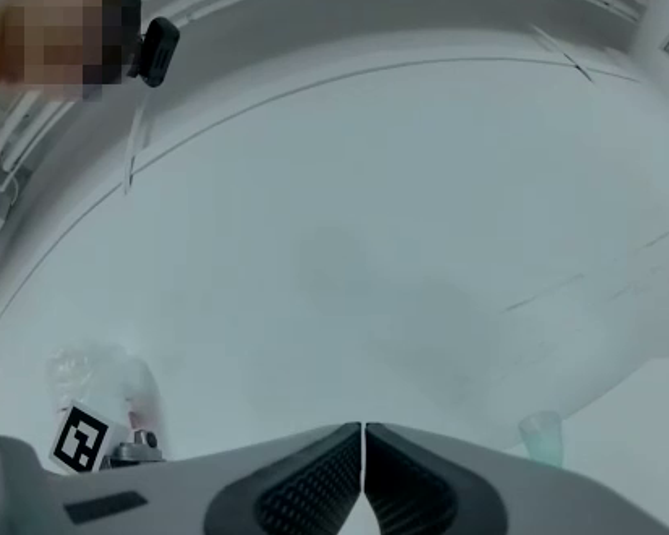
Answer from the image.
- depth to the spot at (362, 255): 66.5 centimetres.
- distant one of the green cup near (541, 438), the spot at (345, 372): The spot at (345, 372).
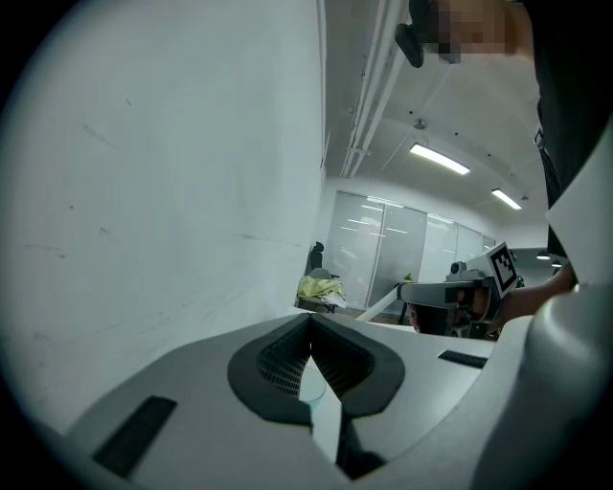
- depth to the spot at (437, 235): 280.5 centimetres.
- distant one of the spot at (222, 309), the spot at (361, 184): The spot at (361, 184).
